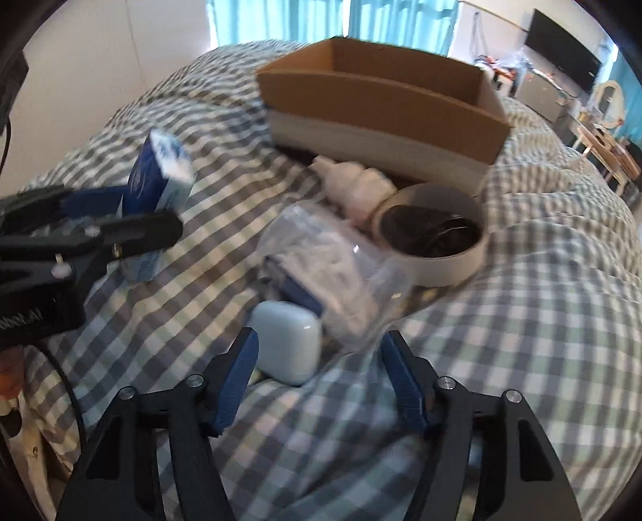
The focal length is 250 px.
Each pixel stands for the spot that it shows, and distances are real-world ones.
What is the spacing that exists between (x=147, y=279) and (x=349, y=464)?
0.141m

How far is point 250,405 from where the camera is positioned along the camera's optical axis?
0.109 m

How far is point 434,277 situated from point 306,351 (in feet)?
0.294

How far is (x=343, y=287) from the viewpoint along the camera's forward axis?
0.470 ft

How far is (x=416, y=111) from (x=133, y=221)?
0.186 meters

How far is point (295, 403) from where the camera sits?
4.36 inches

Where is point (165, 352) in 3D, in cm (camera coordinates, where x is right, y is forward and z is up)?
(-8.3, 10.8, -4.4)

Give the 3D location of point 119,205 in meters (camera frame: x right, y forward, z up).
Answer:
(-0.121, 0.108, 0.038)

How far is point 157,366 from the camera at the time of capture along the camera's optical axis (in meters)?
0.101

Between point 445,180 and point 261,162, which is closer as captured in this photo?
point 445,180

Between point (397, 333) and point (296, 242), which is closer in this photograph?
point (397, 333)

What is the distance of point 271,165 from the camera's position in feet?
0.714

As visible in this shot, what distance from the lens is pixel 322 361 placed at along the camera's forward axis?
137 millimetres

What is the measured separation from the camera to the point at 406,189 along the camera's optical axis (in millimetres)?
178

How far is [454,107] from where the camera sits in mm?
127

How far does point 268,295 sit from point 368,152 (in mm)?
144

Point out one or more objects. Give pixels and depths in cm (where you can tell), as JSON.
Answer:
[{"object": "clear plastic cup", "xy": [341, 265]}, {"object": "pale blue case", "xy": [287, 341], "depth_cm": 12.9}]

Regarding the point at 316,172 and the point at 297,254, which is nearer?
the point at 297,254
